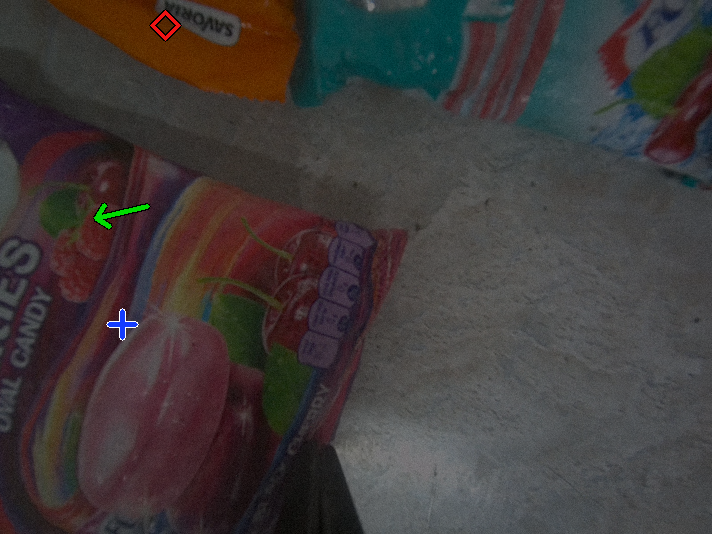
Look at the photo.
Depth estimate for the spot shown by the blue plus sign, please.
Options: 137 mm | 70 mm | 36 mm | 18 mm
70 mm
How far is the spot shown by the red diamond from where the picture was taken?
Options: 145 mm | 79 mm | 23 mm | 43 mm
79 mm
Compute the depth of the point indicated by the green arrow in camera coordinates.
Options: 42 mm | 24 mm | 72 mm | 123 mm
72 mm
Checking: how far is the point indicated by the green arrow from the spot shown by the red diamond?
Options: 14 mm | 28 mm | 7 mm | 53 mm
53 mm
